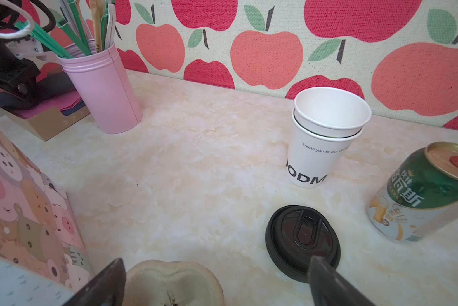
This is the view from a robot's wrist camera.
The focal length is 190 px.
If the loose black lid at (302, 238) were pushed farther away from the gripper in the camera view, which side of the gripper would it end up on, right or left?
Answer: right
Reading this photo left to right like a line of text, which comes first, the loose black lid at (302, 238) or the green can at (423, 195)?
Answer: the loose black lid
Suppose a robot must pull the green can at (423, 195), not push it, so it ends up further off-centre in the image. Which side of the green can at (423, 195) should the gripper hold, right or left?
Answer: right
